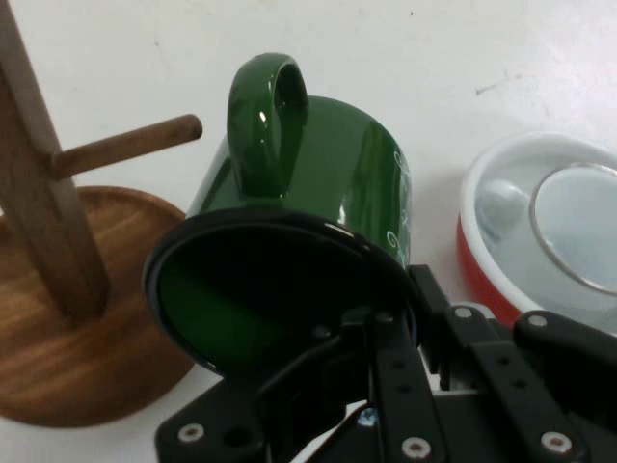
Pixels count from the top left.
Query: Would you mind estimating how wide the peg at x=125, y=146 is? Use millimeters.
Result: 10 mm
Query: Depth comparison between the bowl at x=479, y=206 and the peg at x=125, y=146: which is farther?
Result: the bowl
Query: Looking at this photo, what's the depth of the mug at x=318, y=165? Use millimeters.
Result: 174 mm
Query: What's the overall length of the peg at x=125, y=146? Use millimeters.
Result: 67 mm
